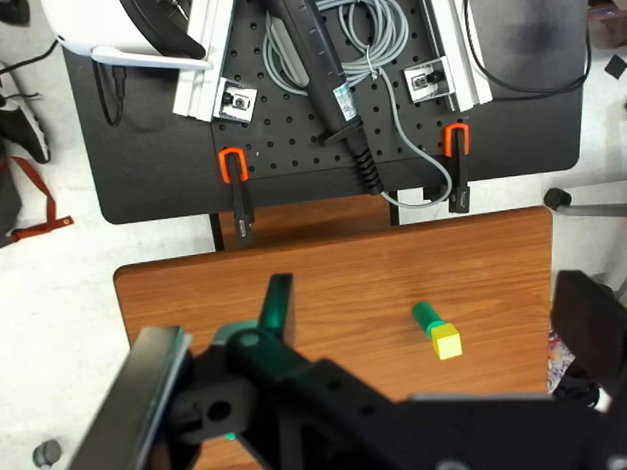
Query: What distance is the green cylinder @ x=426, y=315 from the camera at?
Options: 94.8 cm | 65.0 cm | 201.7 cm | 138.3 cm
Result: 65.0 cm
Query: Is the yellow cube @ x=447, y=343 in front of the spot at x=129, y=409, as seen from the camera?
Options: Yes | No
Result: No
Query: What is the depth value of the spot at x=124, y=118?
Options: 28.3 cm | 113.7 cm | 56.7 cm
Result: 56.7 cm
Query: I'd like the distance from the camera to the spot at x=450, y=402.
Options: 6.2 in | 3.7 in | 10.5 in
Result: 3.7 in
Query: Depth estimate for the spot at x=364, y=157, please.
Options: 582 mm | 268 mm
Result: 582 mm
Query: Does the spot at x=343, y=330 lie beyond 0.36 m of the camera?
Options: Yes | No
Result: Yes
